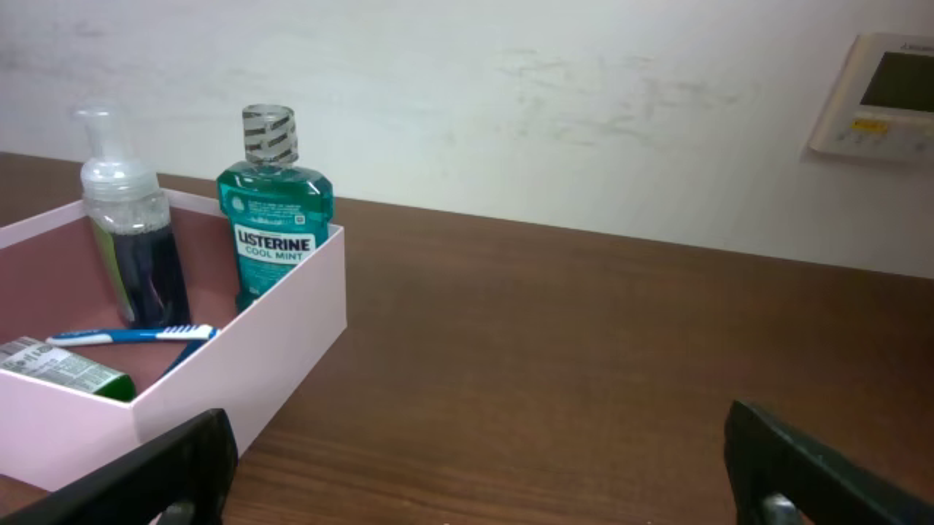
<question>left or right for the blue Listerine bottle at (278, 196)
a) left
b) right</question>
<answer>a) left</answer>
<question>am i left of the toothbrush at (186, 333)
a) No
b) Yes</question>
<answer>a) No</answer>
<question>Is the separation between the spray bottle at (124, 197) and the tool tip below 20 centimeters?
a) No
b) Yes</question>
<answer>a) No</answer>
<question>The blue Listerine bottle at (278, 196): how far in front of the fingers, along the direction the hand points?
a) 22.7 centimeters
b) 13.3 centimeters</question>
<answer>a) 22.7 centimeters</answer>
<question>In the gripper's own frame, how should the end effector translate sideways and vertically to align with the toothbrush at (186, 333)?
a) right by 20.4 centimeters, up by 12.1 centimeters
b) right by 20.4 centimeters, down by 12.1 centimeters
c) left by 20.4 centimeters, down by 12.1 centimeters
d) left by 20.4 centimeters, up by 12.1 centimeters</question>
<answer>c) left by 20.4 centimeters, down by 12.1 centimeters</answer>
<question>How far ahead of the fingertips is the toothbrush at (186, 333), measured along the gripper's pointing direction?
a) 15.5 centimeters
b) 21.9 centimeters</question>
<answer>b) 21.9 centimeters</answer>
